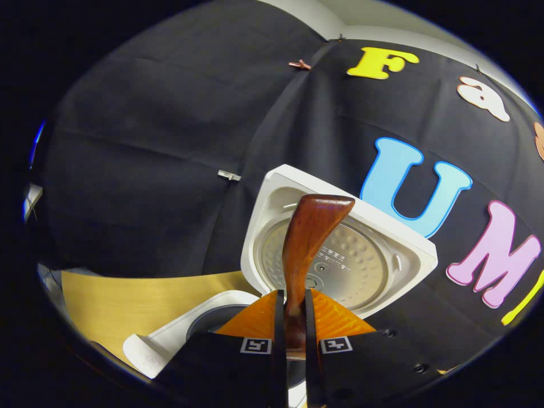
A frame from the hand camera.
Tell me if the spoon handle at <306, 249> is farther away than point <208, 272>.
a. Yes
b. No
b.
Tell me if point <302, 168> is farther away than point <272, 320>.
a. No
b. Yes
b.
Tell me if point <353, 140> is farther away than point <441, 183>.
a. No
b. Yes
b.
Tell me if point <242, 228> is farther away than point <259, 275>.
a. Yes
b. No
a.
